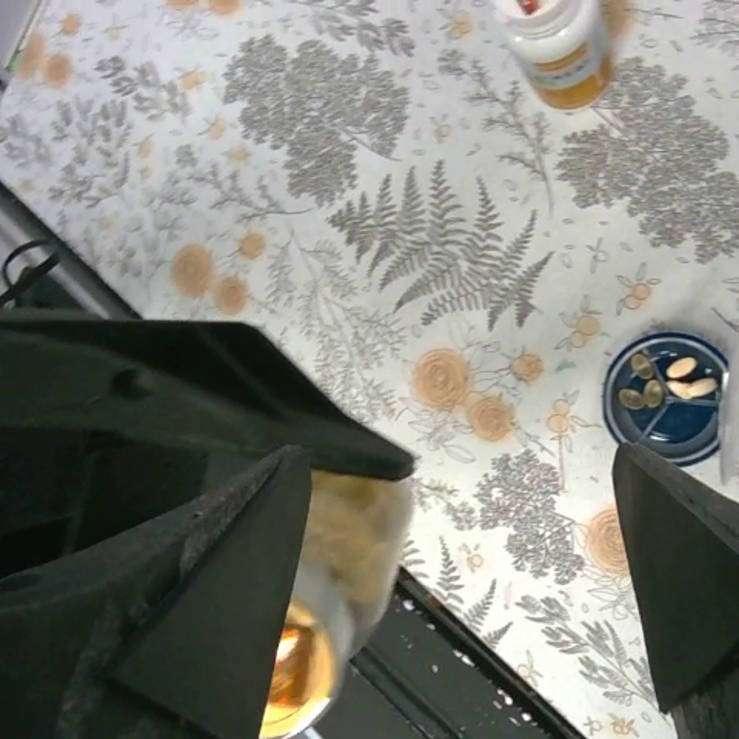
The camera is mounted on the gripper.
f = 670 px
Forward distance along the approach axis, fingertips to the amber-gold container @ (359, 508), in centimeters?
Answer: 0.7 cm
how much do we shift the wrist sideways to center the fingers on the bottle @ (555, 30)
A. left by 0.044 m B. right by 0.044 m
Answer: B.
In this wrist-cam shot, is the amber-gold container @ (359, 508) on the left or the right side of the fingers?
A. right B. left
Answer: B.
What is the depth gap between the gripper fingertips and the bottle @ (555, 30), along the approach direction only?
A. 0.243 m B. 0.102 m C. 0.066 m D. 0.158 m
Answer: A.
